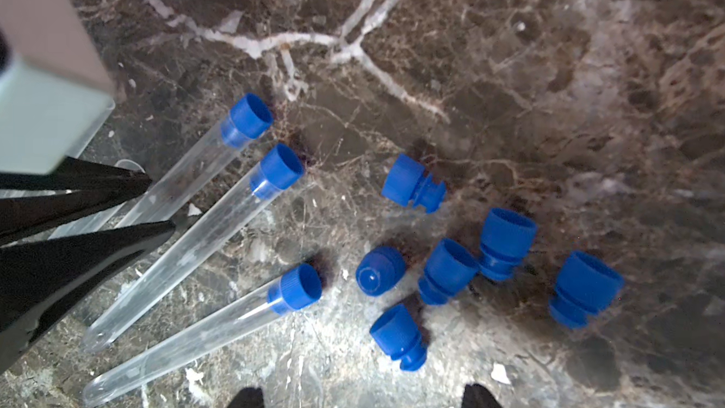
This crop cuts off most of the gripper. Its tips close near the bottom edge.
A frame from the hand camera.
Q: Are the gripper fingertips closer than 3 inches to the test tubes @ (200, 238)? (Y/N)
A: N
